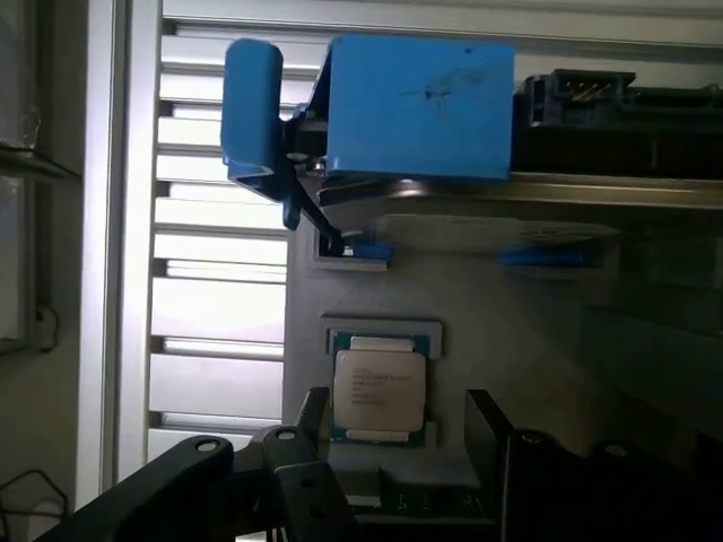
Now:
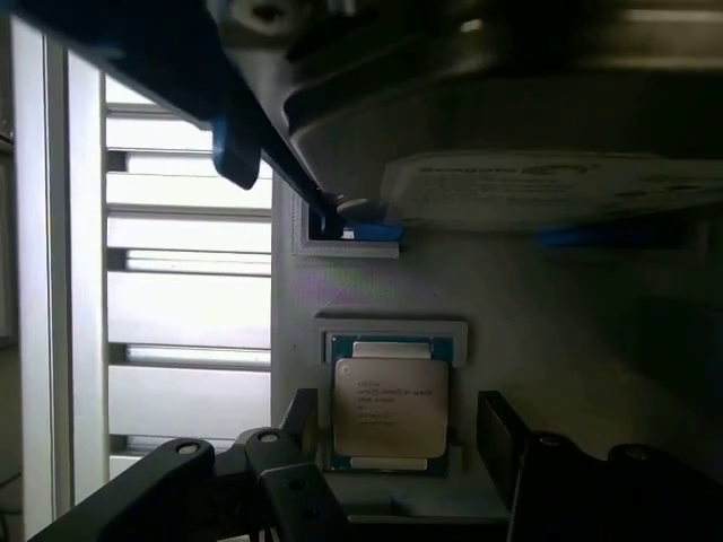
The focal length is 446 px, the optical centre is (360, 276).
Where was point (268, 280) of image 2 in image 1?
[283, 287]
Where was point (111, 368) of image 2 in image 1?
[152, 356]
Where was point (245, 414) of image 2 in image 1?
[261, 396]
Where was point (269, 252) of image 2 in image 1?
[284, 264]
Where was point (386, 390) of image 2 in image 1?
[376, 375]
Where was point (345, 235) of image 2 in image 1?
[346, 252]
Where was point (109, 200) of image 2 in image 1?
[156, 220]
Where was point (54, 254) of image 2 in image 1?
[110, 263]
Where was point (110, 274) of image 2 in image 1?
[154, 280]
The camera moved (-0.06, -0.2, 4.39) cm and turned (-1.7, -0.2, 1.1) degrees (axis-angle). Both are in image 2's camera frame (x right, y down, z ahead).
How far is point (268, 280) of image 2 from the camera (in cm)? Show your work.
Match in image 1: (283, 287)
Lens distortion: small
Without the rotation = (283, 287) rotated by (1.7, 0.2, -1.1) degrees = (285, 275)
Parallax in x = 285 − 268 = 17 px
Pixels from centre = 285 − 360 = -75 px
Depth = (focal length × move right − pixels from centre × move ahead) ÷ parallax = (446 × (-0.06) − (-75) × 4.39) ÷ 17 = (-26.76 − (-329.25)) ÷ 17 = 302.49 ÷ 17 = 17.8 cm
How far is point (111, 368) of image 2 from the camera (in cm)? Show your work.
Match in image 1: (152, 356)
Lens distortion: small
Without the rotation = (152, 356) rotated by (1.7, 0.2, -1.1) degrees = (156, 346)
Parallax in x = 156 − 111 = 45 px
Pixels from centre = 156 − 360 = -204 px
Depth = (focal length × move right − pixels from centre × move ahead) ÷ parallax = (446 × (-0.06) − (-204) × 4.39) ÷ 45 = (-26.76 − (-895.56)) ÷ 45 = 868.8 ÷ 45 = 19.3 cm
